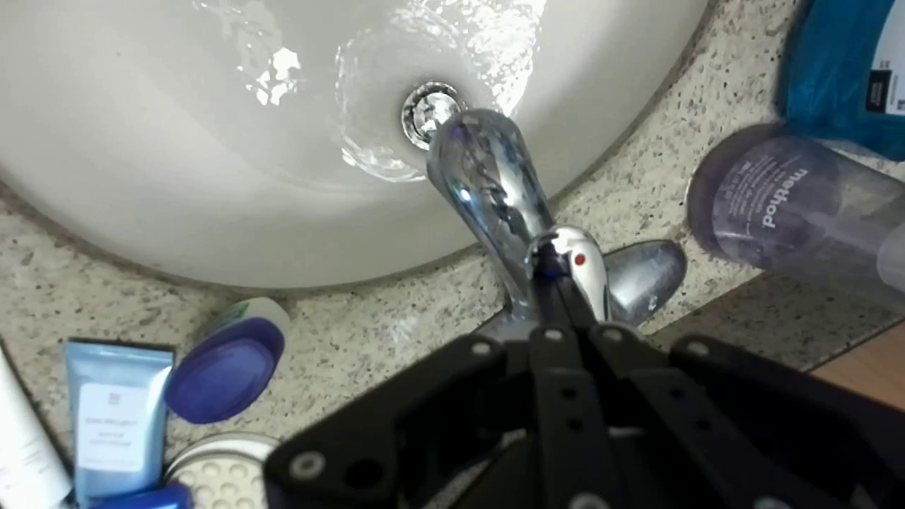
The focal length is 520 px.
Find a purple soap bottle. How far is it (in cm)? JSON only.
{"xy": [771, 199], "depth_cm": 24.7}
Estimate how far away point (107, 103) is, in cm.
26.1
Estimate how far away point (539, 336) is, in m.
0.13
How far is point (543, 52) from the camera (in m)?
0.30
